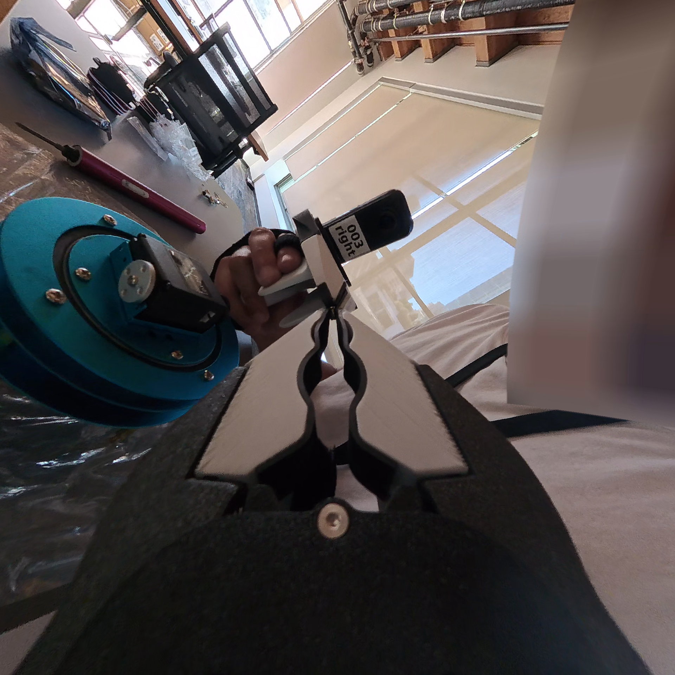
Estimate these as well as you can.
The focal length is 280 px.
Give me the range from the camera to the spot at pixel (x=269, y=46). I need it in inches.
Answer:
185.8
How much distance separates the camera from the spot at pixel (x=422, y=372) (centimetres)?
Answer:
9.2
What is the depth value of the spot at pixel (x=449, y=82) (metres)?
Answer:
3.305
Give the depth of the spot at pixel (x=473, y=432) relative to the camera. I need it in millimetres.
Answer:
73
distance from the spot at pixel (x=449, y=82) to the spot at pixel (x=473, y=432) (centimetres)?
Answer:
458.8
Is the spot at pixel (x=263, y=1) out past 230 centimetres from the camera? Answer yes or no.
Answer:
Yes
